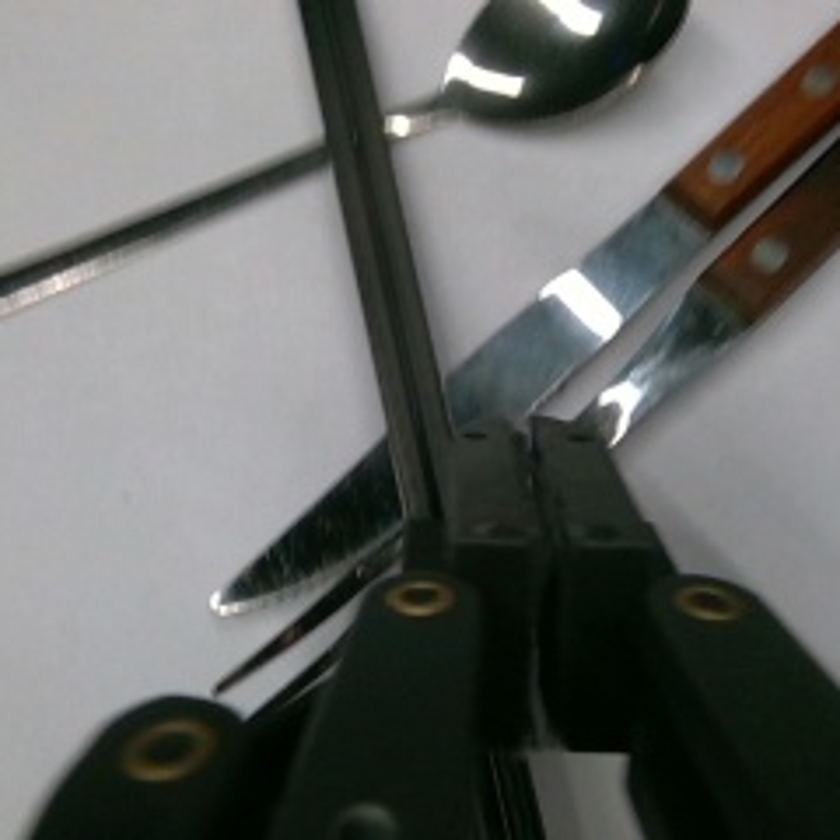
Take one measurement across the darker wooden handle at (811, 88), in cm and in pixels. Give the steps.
Real size ~ 1.3 cm
Opposite edges: (793, 67), (837, 117)
Size in pixels = sqrt((837 - 793)**2 + (117 - 67)**2) = 67 px
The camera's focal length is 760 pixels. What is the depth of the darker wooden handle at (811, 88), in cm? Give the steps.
Depth = focal length * real size / size in pixels = 760 * 1.3 / 67 = 14.7 cm
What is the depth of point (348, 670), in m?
0.059
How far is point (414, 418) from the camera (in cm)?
13.0
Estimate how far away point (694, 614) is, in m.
0.066
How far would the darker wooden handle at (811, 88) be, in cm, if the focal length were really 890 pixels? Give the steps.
Depth = focal length * real size / size in pixels = 890 * 1.3 / 67 = 17.3 cm
